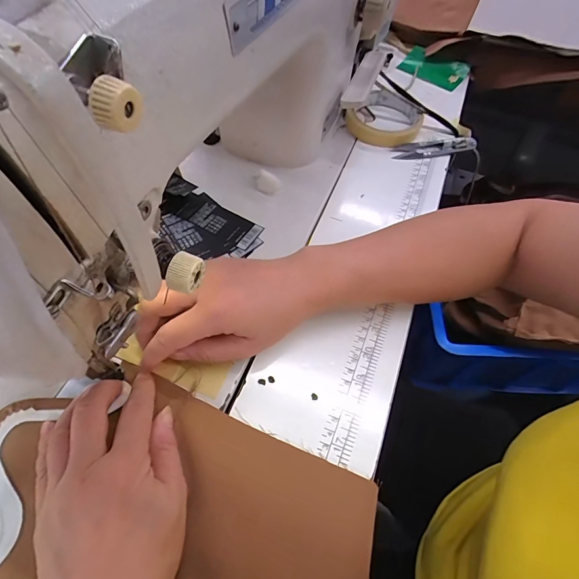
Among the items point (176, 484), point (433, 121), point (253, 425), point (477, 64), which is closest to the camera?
point (176, 484)

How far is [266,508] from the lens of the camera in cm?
23.7

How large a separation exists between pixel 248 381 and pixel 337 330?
8.3 centimetres

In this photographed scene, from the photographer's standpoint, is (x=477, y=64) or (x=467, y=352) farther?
(x=467, y=352)

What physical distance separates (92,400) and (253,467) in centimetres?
11.3

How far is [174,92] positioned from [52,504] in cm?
21.9

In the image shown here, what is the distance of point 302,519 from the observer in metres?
0.237

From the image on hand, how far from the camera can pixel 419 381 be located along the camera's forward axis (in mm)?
731

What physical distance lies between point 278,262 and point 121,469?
170mm

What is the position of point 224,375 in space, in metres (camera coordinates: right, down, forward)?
(-0.050, 0.066, 0.282)

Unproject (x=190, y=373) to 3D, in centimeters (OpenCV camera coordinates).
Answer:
(-7.5, 6.4, 27.8)

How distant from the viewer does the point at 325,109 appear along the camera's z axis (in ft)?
1.297

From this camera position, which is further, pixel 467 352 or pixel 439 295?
pixel 467 352

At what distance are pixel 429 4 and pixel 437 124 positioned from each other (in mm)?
392

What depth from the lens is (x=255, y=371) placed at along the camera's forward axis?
0.285 metres

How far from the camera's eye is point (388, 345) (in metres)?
0.304

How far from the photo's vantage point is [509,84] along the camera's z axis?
1.646 feet

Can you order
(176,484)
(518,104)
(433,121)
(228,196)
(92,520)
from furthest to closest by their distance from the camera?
(518,104), (433,121), (228,196), (176,484), (92,520)

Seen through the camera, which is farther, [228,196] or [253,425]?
[228,196]

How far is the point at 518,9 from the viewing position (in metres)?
0.678

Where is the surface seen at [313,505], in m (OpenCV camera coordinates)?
(0.016, 0.142, 0.241)

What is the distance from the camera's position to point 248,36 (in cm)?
19.2

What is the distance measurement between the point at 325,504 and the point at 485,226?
9.37 inches
